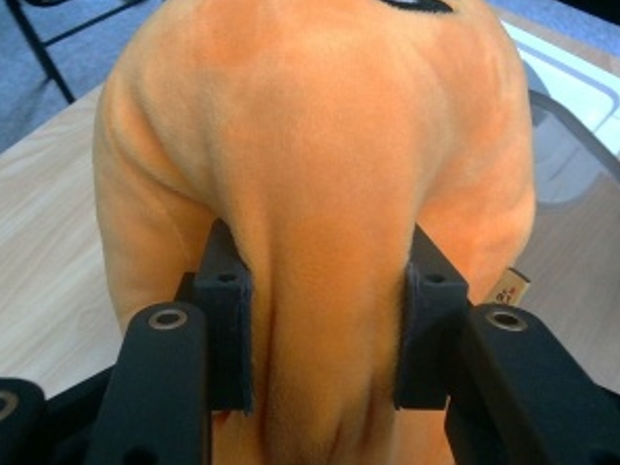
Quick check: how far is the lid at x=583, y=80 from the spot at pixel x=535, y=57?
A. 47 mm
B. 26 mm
A

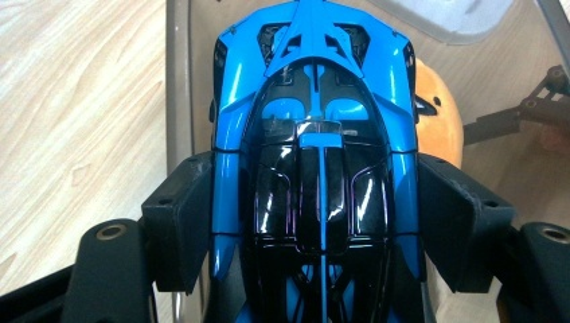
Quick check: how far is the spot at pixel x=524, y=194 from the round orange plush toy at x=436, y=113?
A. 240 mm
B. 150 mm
B

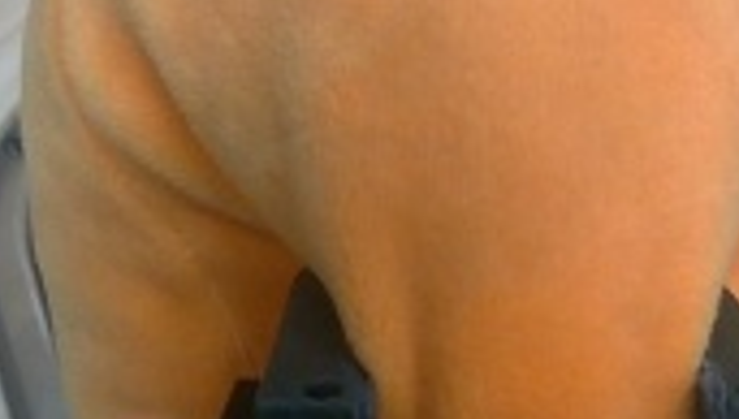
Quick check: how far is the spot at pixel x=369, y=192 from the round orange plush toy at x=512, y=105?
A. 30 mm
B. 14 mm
B

